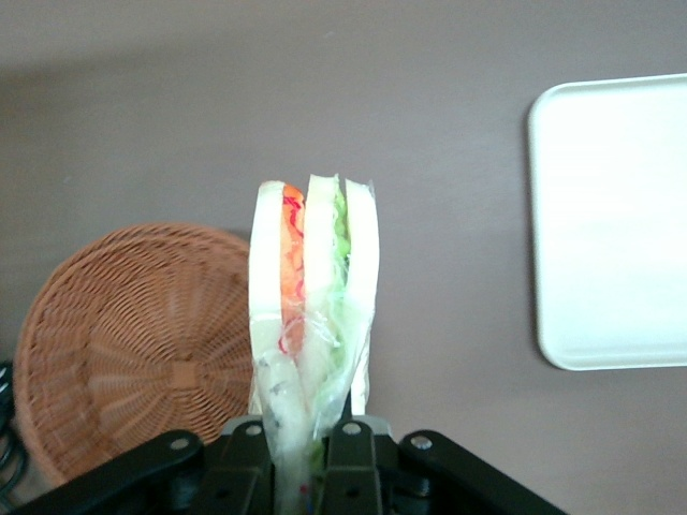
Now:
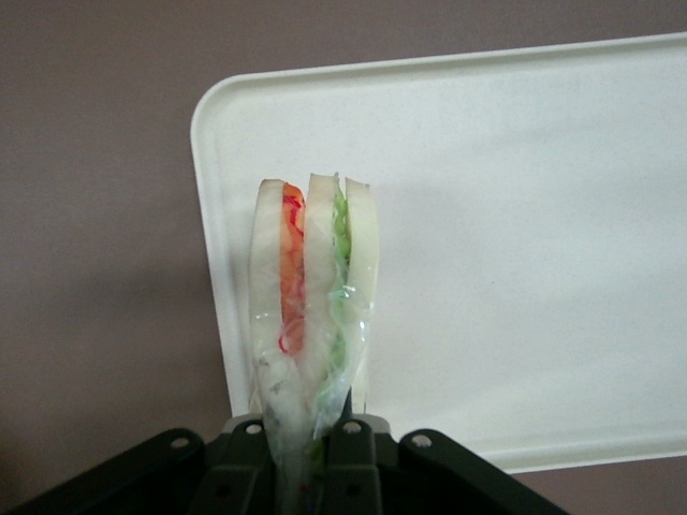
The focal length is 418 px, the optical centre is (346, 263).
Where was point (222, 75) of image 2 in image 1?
[549, 80]
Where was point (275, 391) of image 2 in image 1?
moved
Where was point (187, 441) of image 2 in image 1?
on the gripper
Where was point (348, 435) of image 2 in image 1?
on the gripper
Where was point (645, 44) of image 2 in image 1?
out of view
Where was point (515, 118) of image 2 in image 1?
out of view
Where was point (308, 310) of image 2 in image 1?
moved
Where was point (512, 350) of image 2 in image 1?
out of view
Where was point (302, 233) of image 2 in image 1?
moved
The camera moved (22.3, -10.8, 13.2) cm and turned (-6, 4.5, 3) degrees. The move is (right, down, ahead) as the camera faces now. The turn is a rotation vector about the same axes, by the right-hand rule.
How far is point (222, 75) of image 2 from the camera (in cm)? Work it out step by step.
Match in image 1: (549, 80)
Lens distortion: small
With the camera's turn undone = (549, 80) rotated by (6, -4.5, -3) degrees = (508, 23)
Parallax in x = 508 - 222 = 286 px
Pixels from centre = 508 - 346 = 162 px
Depth = (focal length * move right - pixels from centre * move ahead) / parallax = (418 * 22.3 - 162 * 13.2) / 286 = (9321.4 - 2138.4) / 286 = 7183 / 286 = 25.1 cm
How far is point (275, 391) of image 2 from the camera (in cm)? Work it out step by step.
Match in image 1: it moved, so can't triangulate
Estimated depth ≈ 12.5 cm
